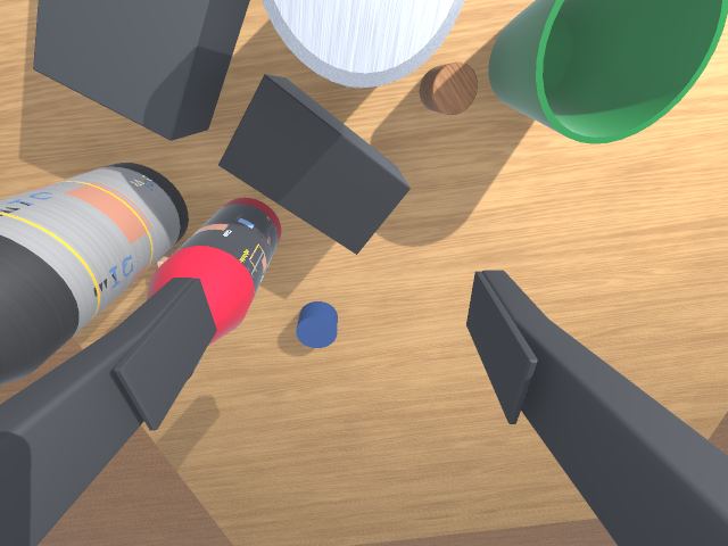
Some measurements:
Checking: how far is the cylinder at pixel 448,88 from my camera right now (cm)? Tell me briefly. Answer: Estimated at 18.2 cm.
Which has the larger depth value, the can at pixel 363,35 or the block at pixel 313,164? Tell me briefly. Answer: the block
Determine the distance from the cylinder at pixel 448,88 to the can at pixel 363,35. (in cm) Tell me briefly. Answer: About 10.0 cm.
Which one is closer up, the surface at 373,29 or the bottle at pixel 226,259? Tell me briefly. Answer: The surface at 373,29 sits closer.
